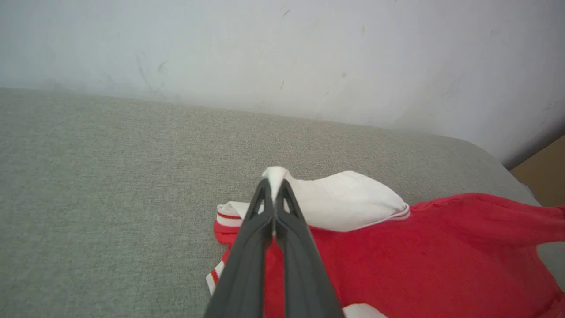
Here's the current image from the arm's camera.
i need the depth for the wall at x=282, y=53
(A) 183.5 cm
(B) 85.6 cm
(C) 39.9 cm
C
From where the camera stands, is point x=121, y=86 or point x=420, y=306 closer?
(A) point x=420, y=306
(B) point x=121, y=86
A
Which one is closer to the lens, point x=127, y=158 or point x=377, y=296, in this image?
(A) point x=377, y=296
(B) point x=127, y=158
A
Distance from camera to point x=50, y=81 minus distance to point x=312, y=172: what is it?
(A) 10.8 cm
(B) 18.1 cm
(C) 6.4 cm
A
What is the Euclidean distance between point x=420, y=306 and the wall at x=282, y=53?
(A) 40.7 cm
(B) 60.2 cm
A
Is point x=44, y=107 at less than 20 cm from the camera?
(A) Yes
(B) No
B
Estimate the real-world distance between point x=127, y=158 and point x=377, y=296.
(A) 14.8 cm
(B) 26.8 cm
B
